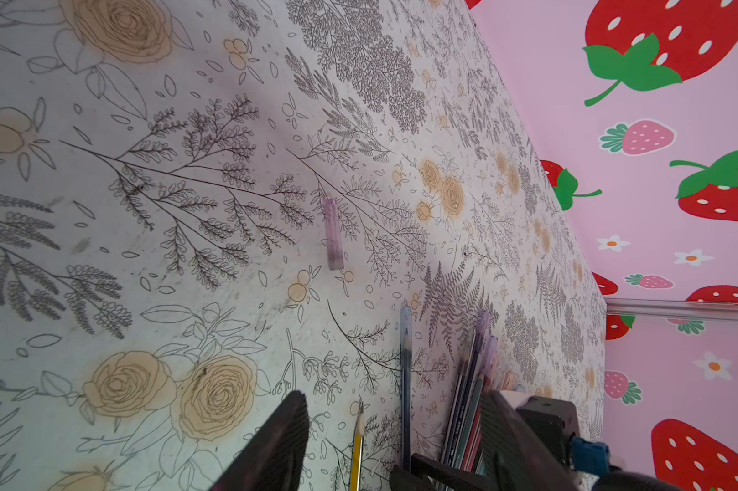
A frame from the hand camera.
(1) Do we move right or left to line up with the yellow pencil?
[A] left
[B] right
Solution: [A]
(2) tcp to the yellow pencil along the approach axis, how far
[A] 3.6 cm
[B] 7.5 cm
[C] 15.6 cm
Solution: [B]
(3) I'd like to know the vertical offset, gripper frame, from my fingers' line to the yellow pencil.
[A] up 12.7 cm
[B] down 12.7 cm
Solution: [B]
